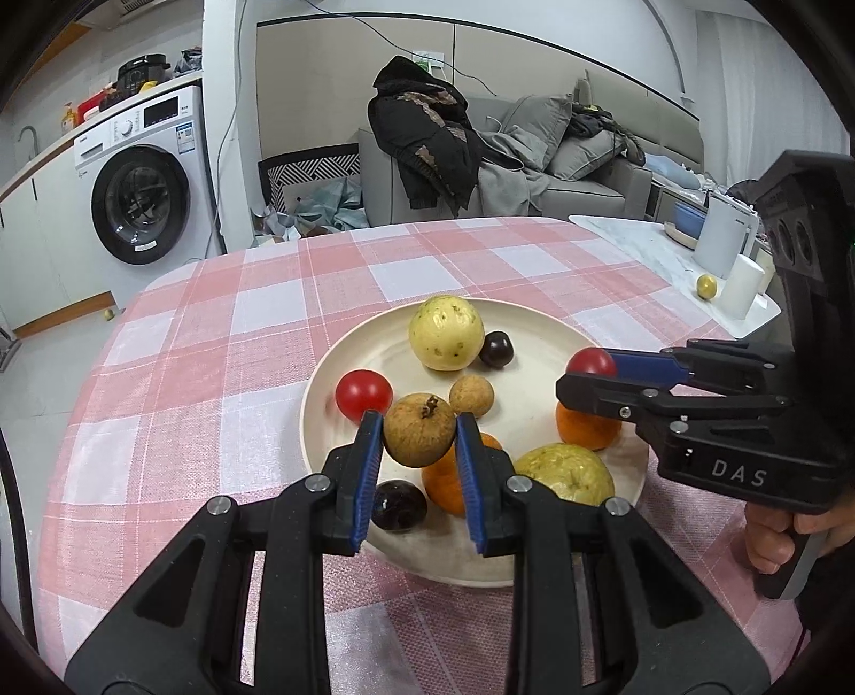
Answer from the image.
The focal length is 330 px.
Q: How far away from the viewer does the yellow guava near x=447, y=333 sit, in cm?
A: Its depth is about 19.0 centimetres.
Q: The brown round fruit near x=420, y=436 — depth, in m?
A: 0.106 metres.
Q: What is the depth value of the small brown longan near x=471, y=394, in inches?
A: Close to 6.9 inches.
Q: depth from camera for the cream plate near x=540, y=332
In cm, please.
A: It's about 23.3 centimetres away.
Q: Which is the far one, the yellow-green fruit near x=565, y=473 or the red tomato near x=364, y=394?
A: The red tomato, it's more distant.
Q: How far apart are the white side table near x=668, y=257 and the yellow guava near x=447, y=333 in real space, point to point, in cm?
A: It's about 84.2 centimetres.
